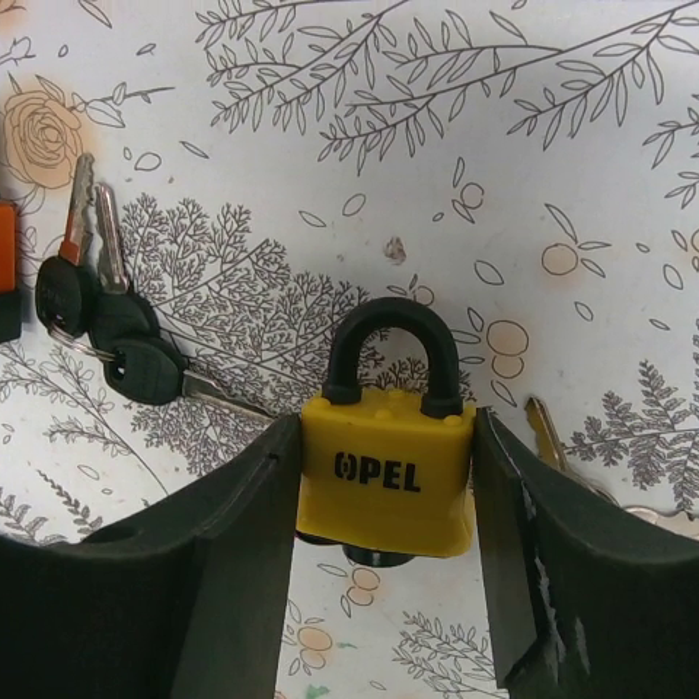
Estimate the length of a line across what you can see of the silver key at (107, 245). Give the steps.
Actual span ≈ 3.1 cm
Endpoints: (97, 184), (116, 293)
Span in the image = sqrt((116 - 97)^2 + (293 - 184)^2) = 111 px
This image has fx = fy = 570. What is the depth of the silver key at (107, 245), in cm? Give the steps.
Depth = focal length * actual span / span in the image = 570 * 3.1 / 111 = 15.9 cm
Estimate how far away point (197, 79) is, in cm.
14.5
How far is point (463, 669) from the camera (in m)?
0.192
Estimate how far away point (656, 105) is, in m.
0.124
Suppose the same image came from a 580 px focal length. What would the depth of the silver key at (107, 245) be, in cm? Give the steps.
Depth = focal length * actual span / span in the image = 580 * 3.1 / 111 = 16.2 cm
